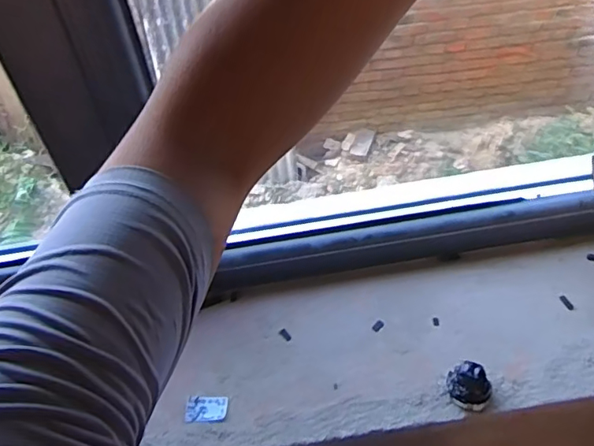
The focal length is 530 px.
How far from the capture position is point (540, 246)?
2.592 feet

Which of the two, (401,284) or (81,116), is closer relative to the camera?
(81,116)

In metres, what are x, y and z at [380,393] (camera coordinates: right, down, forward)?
(0.102, 0.207, 0.648)

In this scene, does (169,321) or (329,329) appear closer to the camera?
(169,321)

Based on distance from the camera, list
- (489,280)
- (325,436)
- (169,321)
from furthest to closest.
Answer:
1. (489,280)
2. (325,436)
3. (169,321)

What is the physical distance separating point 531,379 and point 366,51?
0.501 meters

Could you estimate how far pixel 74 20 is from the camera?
45.4cm

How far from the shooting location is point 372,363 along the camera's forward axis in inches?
26.60

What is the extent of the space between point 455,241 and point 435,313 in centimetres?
11.3

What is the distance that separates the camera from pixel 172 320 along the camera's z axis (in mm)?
265

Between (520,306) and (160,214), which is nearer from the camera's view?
(160,214)

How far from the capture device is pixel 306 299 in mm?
751

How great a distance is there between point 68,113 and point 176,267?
1.044ft

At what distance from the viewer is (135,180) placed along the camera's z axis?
0.280 meters

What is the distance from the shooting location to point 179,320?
0.883 ft

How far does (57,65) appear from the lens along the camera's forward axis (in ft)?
1.580

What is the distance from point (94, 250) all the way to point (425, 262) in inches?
23.88

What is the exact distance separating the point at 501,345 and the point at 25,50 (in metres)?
0.627

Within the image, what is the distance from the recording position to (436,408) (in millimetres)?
632

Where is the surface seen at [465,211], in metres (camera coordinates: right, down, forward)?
(0.236, -0.016, 0.750)

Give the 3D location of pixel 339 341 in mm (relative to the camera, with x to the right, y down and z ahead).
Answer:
(55, 155, 700)

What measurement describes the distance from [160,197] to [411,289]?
53.6cm

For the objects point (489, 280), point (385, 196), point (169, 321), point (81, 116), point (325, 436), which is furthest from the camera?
point (385, 196)
